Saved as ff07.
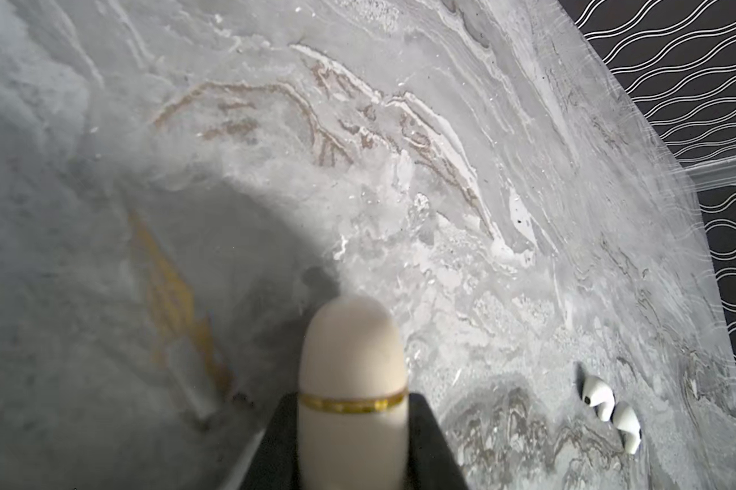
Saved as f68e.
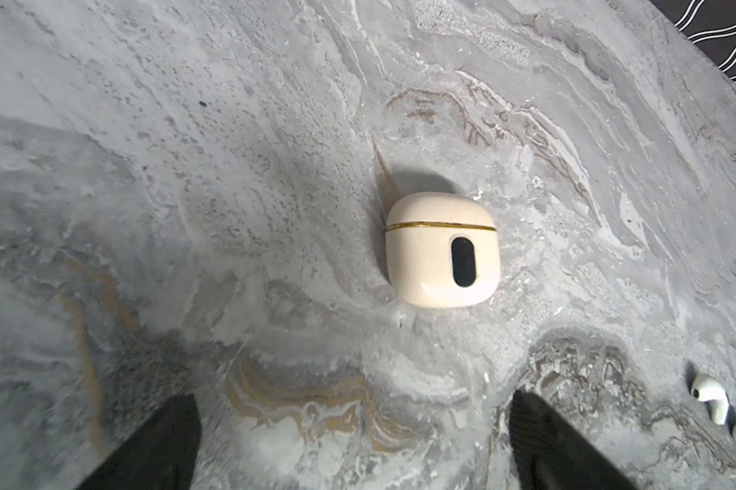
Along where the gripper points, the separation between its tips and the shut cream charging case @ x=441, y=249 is 6.6 cm.
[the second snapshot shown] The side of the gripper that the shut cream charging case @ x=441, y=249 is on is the right.
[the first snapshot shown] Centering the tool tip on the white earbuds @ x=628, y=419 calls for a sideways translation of 17.2 cm right.
